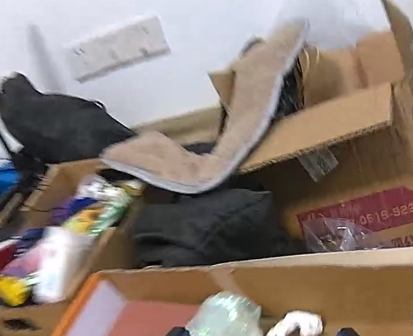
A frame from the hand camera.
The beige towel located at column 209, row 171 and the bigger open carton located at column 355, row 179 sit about 17 cm from each other.
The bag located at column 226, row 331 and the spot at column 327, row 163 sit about 25 cm from each other.
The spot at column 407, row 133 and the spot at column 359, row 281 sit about 20 cm from each other.
